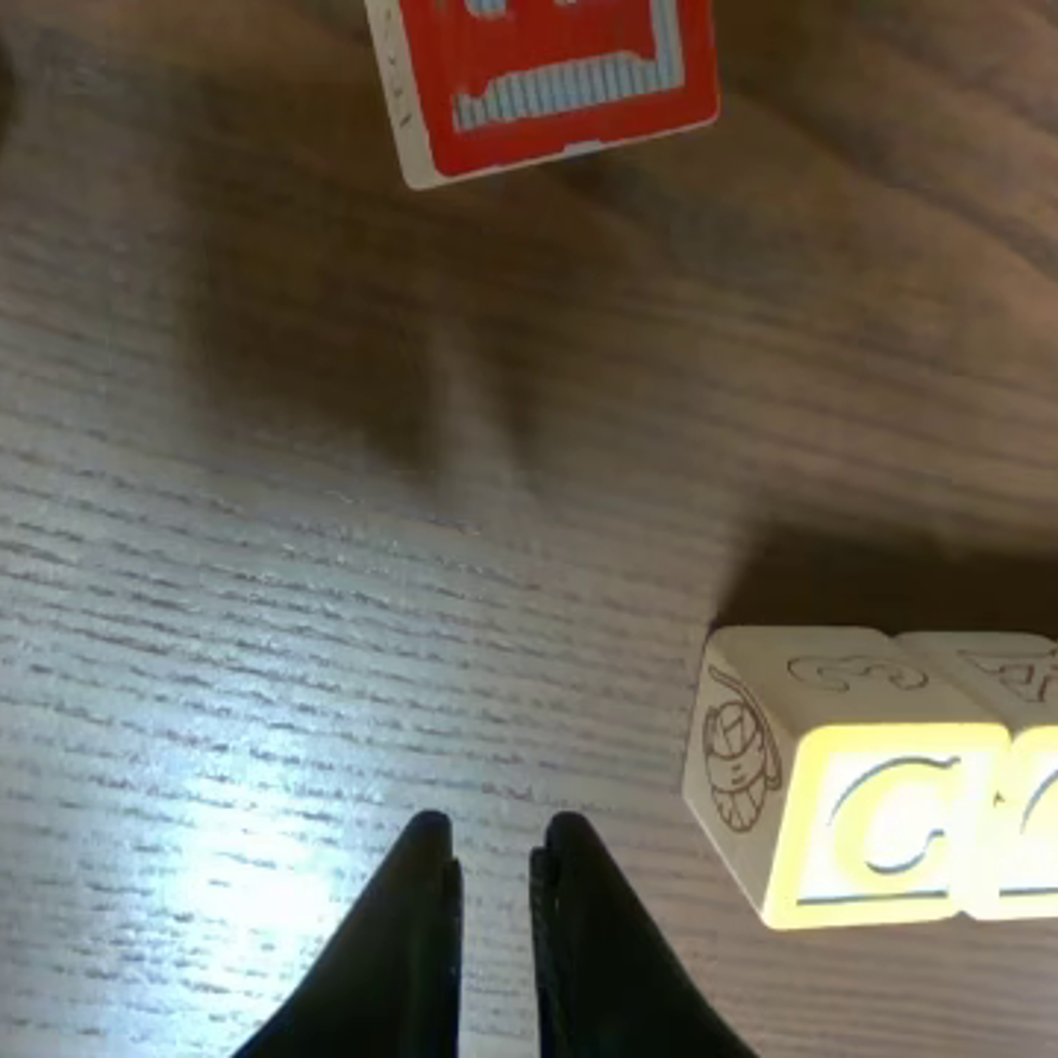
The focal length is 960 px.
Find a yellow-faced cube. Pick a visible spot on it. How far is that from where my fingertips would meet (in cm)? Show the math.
Where the fingertips would meet: at (479, 868), depth: about 9.5 cm
Yellow-faced cube: at (844, 753), depth: about 11.8 cm
Forward = object depth - fingertip depth = 11.8 - 9.5 = 2.3 cm
Right of the fingertips: about 4.5 cm
Down from the fingertips: about -0.6 cm
Distance = sqrt(forward^2 + right^2 + down^2) = sqrt(2.3^2 + 4.5^2 + (-0.6)^2) = 5.1 cm
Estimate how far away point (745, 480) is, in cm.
13.7
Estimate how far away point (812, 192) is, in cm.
12.6
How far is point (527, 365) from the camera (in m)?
0.13
